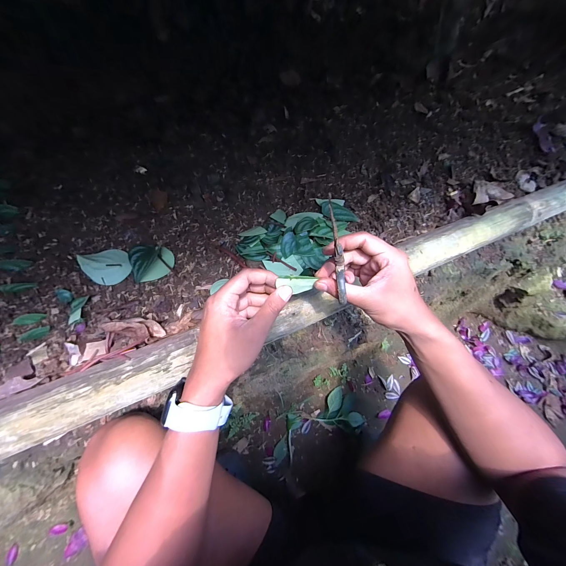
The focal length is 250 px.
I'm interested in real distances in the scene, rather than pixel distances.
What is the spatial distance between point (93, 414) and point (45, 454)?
0.463ft

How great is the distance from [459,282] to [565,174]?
0.357 meters

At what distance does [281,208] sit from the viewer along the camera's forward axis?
1.604 ft

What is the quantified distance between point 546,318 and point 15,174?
1372mm

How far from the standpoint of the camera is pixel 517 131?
620mm

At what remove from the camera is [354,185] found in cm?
53.6

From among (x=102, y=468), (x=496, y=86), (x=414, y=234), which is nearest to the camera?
(x=102, y=468)

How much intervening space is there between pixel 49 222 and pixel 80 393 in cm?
32.4

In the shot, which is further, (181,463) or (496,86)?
(496,86)

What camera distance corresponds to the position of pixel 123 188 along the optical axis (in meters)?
0.486

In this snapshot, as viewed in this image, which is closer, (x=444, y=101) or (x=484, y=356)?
(x=444, y=101)

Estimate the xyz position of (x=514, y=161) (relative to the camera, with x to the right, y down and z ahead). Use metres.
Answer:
(0.566, -0.295, 0.614)

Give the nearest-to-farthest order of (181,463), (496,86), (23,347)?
(181,463), (23,347), (496,86)

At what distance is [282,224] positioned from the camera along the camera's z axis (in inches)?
18.02

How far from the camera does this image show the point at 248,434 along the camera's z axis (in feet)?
2.136

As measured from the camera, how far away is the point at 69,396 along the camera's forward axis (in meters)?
0.321

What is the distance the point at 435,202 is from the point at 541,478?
1.451 ft

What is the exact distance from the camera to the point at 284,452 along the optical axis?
64.4 cm

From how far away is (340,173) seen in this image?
54.1 centimetres

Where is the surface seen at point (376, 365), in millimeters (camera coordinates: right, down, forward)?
(274, 243, 740)

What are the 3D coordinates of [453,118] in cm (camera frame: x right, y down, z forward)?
(44.6, -43.2, 66.0)

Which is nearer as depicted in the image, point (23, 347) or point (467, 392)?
point (467, 392)

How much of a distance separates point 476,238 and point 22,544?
1.095 m
